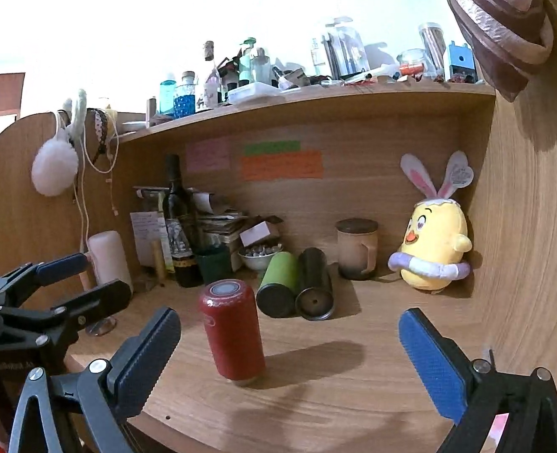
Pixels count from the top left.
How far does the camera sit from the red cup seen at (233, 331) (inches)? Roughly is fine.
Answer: roughly 10 inches
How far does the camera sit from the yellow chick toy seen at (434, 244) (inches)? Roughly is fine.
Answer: roughly 15 inches
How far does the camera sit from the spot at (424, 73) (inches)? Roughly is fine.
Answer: roughly 12 inches
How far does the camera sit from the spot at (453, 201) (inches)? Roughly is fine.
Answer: roughly 16 inches
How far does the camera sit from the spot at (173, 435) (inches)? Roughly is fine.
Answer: roughly 8 inches
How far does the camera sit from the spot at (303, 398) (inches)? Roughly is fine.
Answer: roughly 10 inches
